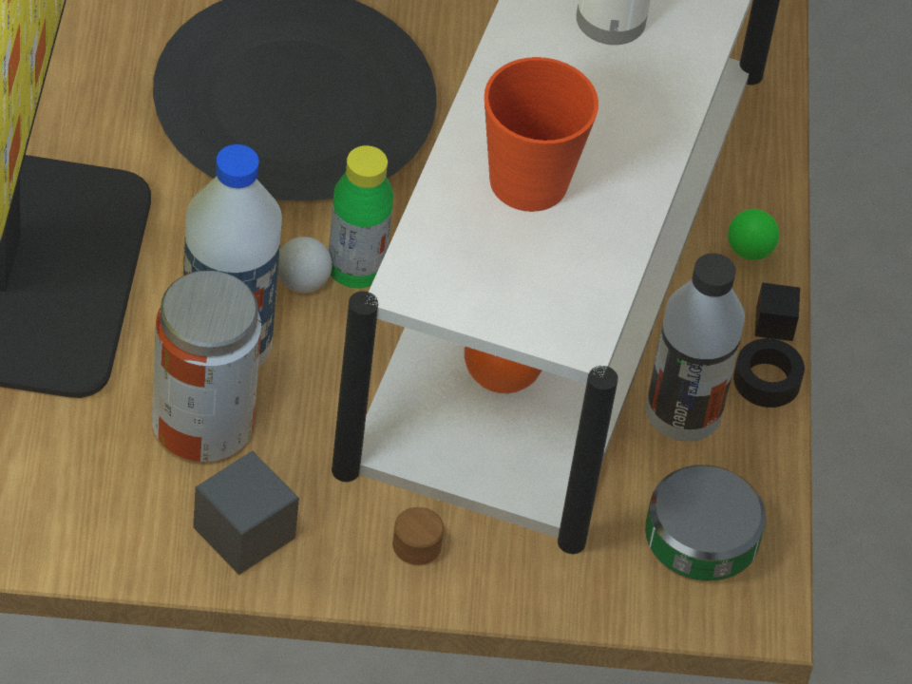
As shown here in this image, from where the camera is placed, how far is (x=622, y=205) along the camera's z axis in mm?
2753

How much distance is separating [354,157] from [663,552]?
0.373 m

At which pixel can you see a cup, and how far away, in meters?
(537, 130), 2.758 meters

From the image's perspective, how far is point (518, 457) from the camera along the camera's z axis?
284.0 cm

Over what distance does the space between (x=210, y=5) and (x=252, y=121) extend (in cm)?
13.0

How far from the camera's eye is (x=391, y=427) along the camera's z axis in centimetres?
284.7

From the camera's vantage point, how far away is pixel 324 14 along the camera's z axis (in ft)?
10.158

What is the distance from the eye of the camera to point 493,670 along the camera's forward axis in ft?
11.742

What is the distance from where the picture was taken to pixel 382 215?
2.880 m

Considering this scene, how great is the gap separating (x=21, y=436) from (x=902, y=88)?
151.3 centimetres

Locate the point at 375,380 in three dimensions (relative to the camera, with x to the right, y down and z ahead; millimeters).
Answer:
(-60, 29, 2888)

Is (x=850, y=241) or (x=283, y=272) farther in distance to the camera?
(x=850, y=241)

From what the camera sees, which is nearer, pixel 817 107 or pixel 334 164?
pixel 334 164

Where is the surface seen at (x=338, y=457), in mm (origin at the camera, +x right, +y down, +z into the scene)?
(-86, 84, 2808)

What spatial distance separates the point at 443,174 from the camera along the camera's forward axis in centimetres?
275.7

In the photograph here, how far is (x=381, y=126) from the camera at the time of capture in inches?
119.43

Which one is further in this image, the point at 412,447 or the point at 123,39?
the point at 123,39

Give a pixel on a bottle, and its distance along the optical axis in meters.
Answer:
(361,218), 2.876 meters

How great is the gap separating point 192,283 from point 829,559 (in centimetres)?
111.6
